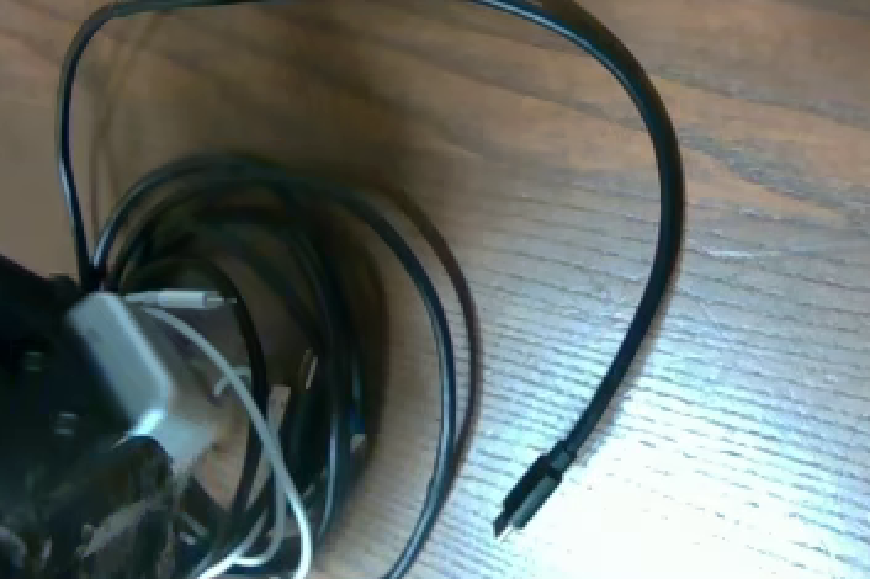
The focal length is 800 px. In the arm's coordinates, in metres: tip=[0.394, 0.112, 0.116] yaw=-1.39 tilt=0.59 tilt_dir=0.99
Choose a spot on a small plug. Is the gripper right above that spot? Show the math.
Small plug: pixel (536, 486)
Going straight down, the gripper lands at: (728, 342)
Error right in the picture ~ -0.055 m
Error up in the picture ~ -0.047 m
Picture right, in the arm's axes = (cos(yaw), sin(yaw)) = (cos(-1.39), sin(-1.39)) = (0.180, -0.984)
Picture up, in the arm's axes = (-sin(yaw), cos(yaw)) = (0.984, 0.180)
Move = error right * picture right + error up * picture up = -0.055 * (0.180, -0.984) + (-0.047) * (0.984, 0.180) = (-0.056, 0.046) m
Target = tip + move = (0.394, 0.112) + (-0.056, 0.046) = (0.338, 0.158) m
Length of the move = sqrt((-0.056)**2 + 0.046**2) = 0.072 m
Lined up (within 0.02 m)? 0.072 >= 0.02, so no
